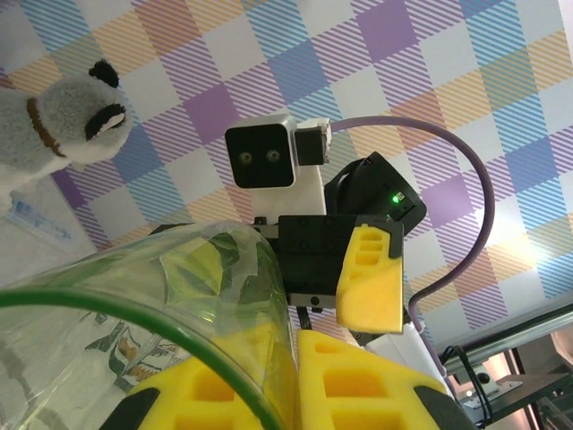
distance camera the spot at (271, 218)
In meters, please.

0.245 m

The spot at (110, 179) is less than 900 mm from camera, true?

yes

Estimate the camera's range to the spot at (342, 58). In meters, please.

0.640 m

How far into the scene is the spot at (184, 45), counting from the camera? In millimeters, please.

632 mm

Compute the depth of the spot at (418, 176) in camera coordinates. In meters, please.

0.698 m

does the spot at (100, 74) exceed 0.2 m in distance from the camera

yes

